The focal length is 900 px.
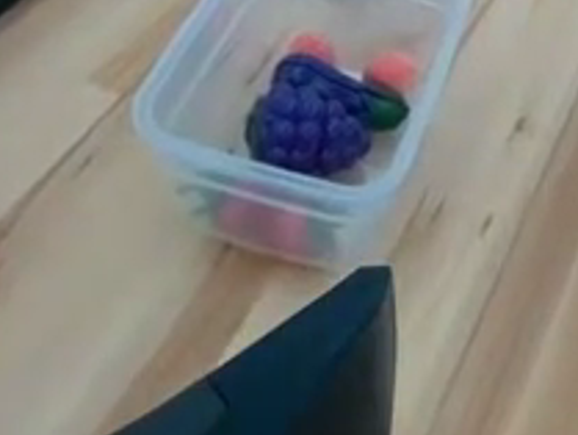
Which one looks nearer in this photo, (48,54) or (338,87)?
(338,87)

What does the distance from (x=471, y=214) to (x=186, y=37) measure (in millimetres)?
171

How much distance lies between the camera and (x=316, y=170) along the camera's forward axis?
454 mm

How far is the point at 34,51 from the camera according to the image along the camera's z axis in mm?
540

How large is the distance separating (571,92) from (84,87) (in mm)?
282

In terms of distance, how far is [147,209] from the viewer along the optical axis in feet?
1.556

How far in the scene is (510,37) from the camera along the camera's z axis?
0.554 metres

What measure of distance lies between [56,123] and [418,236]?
202mm

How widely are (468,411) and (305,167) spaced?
14.0cm

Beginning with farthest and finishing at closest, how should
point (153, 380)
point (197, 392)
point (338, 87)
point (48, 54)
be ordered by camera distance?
point (48, 54)
point (338, 87)
point (153, 380)
point (197, 392)

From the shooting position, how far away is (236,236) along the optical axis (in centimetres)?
44.9

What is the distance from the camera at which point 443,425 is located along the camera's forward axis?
0.403 meters

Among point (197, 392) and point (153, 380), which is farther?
point (153, 380)

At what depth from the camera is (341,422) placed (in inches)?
3.17

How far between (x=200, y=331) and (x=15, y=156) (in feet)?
0.469

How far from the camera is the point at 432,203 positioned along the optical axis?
0.475m

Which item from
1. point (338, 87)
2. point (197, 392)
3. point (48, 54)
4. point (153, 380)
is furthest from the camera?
point (48, 54)

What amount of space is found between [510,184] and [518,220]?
0.96 inches

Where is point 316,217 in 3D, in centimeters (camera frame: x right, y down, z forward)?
(1.3, 0.0, 39.3)

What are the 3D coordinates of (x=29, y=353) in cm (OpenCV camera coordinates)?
(-11.0, 5.8, 42.8)

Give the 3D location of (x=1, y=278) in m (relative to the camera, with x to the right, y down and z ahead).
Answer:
(-0.129, 0.027, 0.451)

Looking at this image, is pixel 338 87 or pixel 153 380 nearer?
pixel 153 380

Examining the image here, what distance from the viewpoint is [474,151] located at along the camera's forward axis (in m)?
0.498
